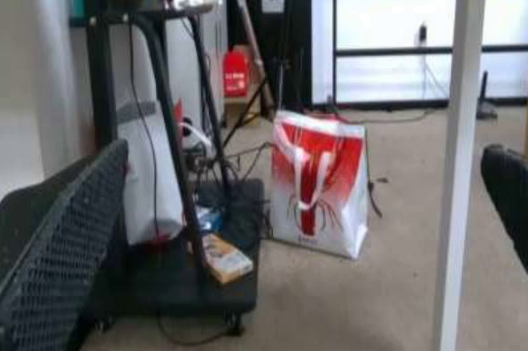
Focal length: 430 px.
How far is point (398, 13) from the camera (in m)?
2.844
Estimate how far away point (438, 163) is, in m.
2.042
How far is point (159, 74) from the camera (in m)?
0.963
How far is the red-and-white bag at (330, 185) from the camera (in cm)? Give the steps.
Actual size: about 29.8 cm
Edges: (271, 183), (367, 187)
Size in the image = sqrt((367 - 271)^2 + (187 - 183)^2) = 96 px
Distance = focal length * actual size / size in the image = 430 * 29.8 / 96 = 133.5 cm
